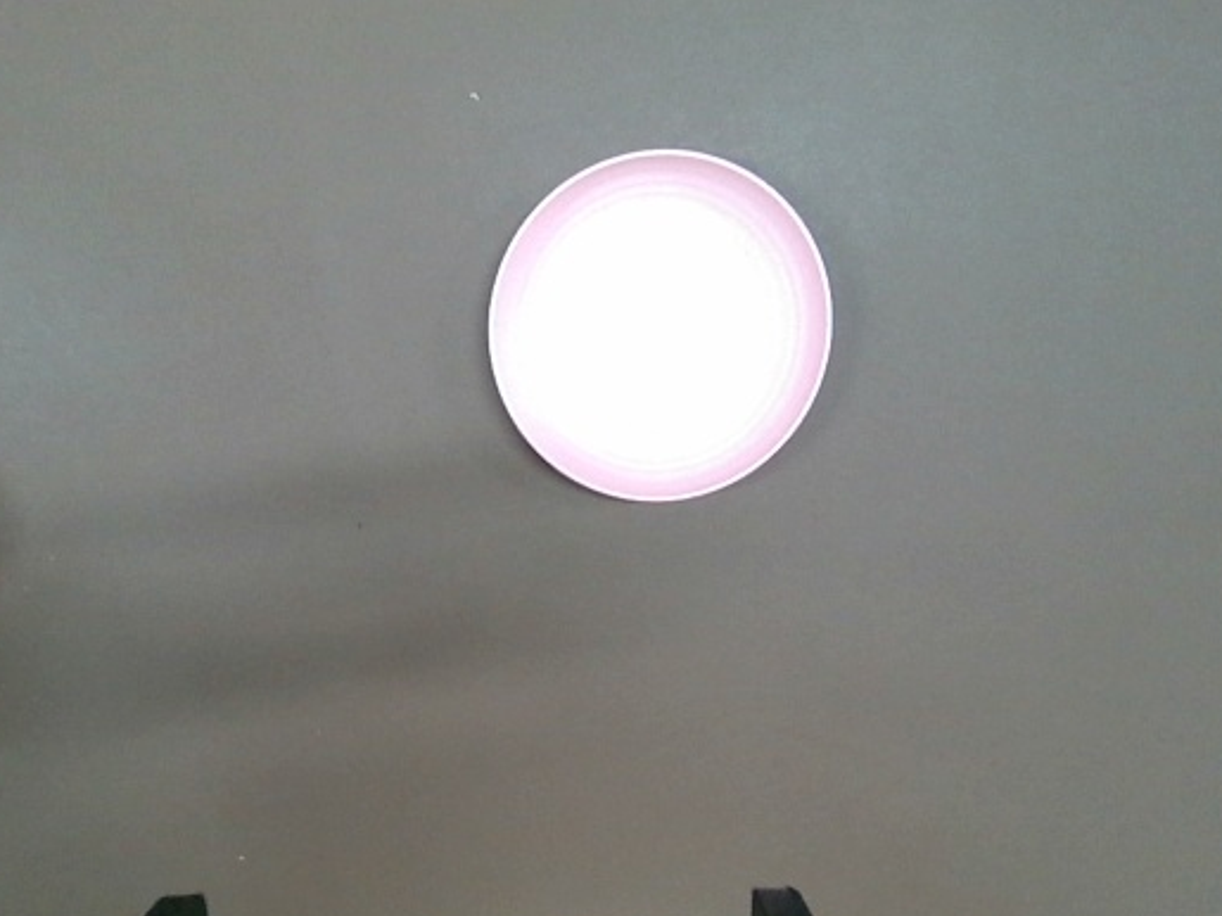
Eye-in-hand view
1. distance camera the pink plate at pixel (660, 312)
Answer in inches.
21.1
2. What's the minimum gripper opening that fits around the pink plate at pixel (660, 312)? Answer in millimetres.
196
